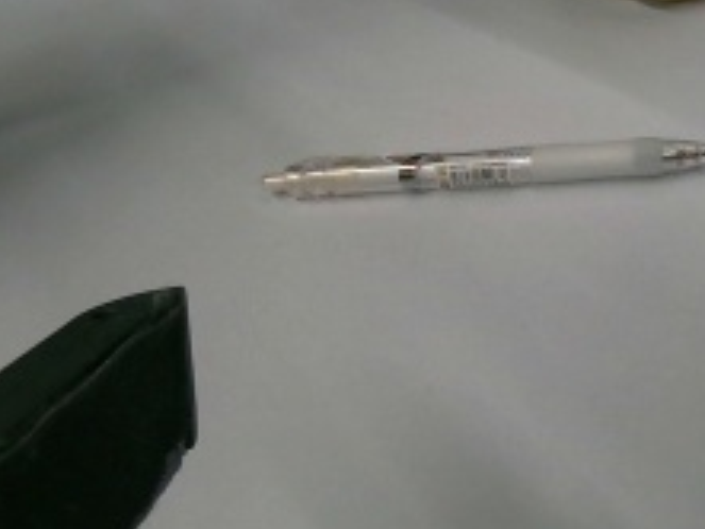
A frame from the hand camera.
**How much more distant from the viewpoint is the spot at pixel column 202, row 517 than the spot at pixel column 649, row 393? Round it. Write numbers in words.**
three centimetres

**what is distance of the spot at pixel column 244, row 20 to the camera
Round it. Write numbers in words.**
thirty-four centimetres

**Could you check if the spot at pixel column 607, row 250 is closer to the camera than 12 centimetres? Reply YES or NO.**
NO

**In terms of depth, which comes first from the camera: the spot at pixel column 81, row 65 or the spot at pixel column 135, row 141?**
the spot at pixel column 135, row 141

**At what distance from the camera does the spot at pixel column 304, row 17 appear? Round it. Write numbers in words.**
thirty-three centimetres

